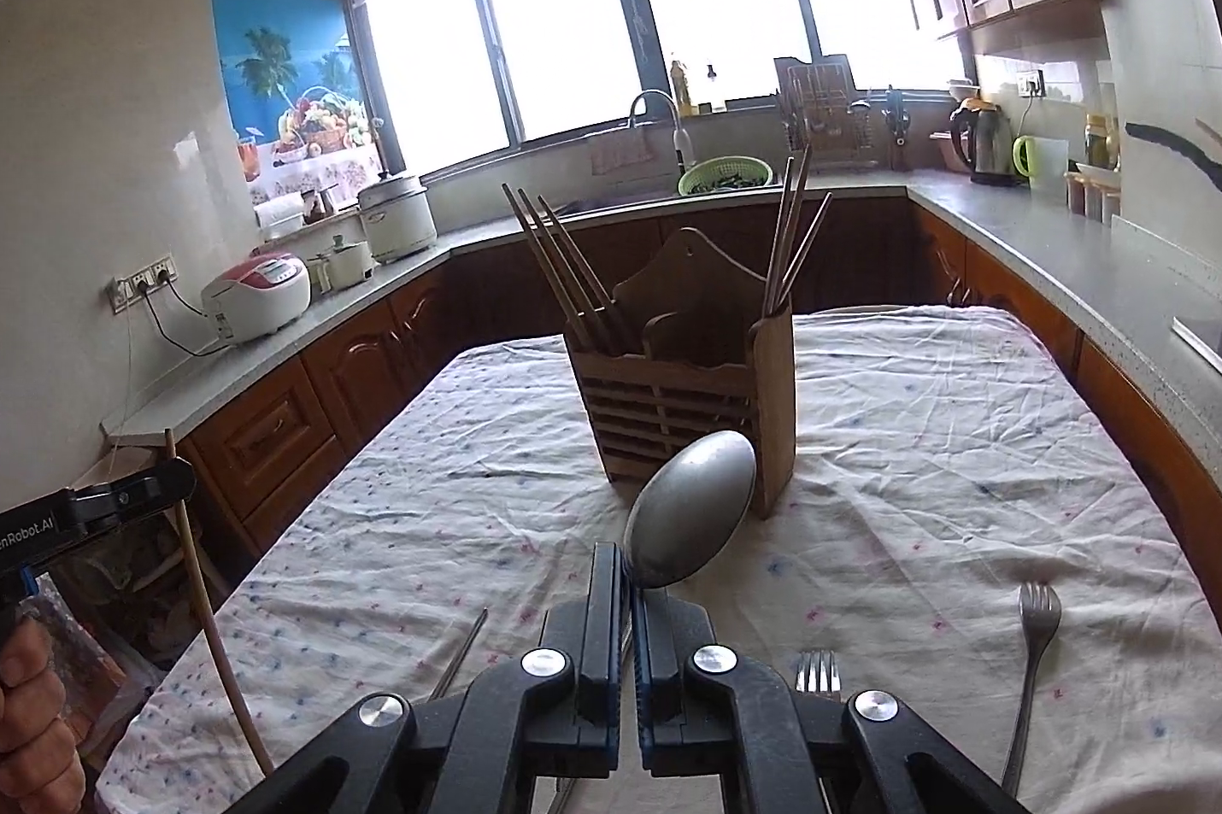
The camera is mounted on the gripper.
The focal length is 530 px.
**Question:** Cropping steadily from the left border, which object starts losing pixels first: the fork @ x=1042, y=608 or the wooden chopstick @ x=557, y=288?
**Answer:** the wooden chopstick

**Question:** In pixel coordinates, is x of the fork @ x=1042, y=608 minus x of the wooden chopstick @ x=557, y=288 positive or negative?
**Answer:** positive

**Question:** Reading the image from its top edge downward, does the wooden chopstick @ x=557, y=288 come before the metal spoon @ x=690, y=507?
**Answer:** yes

